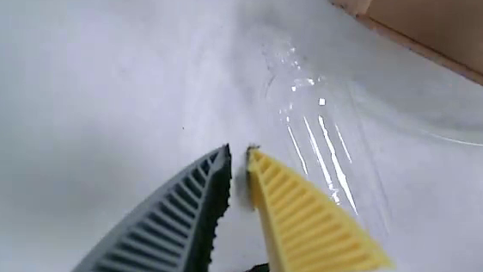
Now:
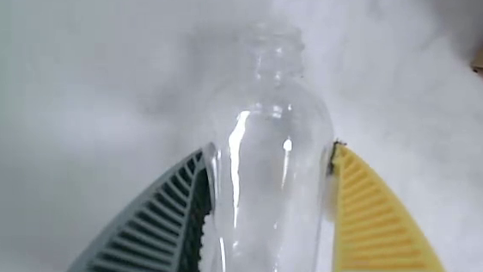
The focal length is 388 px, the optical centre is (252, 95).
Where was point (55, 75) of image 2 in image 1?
[70, 50]
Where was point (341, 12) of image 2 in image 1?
out of view
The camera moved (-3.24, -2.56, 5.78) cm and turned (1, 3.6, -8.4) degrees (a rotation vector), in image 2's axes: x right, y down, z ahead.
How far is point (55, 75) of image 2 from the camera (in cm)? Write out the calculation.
In image 1: (70, 50)
Lens distortion: small
Corrected for the turn = (70, 50) rotated by (-1, -3.6, 8.4) degrees = (48, 27)
Parallax in y = 27 - 75 = -48 px
Pixels from centre = 27 - 95 = -68 px
Depth = (focal length × move down - pixels from centre × move ahead) / parallax = (388 × (-2.56) - (-68) × 5.78) / (-48) = (-993.28 - (-393.04)) / (-48) = -600.24 / (-48) = 12.5 cm
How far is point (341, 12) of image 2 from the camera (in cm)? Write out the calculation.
In image 1: out of view, so can't triangulate
Depth by eye ≈ 11.6 cm
